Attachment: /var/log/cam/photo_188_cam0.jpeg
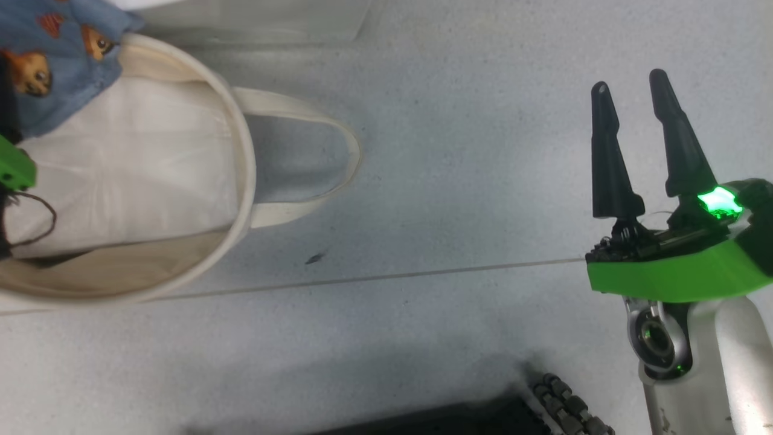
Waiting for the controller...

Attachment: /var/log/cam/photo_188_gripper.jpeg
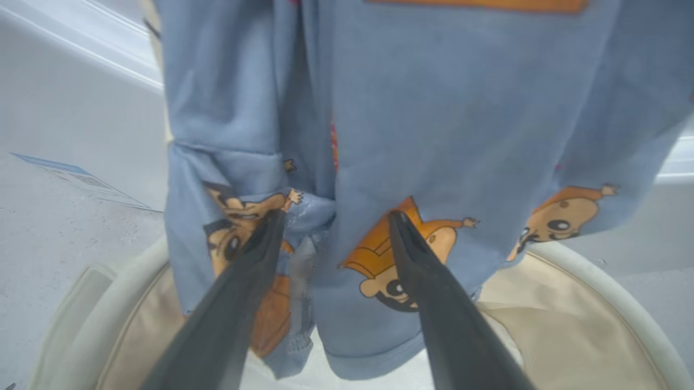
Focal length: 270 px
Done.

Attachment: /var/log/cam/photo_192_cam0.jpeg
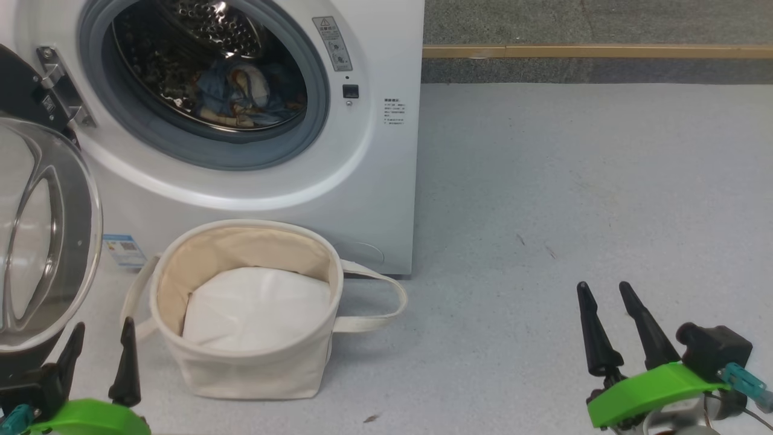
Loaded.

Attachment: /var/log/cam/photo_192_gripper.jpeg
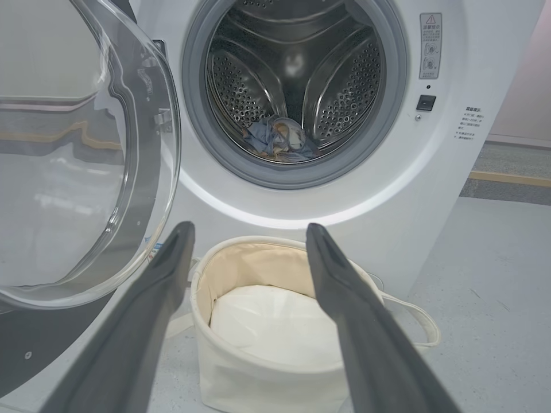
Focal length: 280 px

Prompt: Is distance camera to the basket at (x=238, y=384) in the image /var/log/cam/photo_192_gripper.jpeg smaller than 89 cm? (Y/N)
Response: Y

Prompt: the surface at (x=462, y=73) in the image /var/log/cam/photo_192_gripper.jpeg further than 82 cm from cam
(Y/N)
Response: N

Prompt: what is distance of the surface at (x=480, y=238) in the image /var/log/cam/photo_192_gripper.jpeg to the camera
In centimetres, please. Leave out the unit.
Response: 91.3

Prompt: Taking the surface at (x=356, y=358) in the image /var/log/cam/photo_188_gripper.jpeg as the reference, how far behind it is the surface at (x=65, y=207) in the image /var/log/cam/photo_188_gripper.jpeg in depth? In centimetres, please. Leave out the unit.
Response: 17.4

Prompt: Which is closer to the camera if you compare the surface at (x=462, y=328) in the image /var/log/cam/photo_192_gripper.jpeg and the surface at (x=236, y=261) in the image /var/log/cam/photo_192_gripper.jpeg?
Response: surface at (x=236, y=261) in the image /var/log/cam/photo_192_gripper.jpeg

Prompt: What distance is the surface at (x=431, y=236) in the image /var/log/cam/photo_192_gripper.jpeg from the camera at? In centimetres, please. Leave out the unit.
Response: 51.3

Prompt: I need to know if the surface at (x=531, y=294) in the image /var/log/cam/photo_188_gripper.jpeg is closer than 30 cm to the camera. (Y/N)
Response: Y

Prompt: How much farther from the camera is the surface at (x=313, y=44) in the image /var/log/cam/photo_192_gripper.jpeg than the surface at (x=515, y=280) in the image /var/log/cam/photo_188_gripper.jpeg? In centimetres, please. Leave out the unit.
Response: 48.7

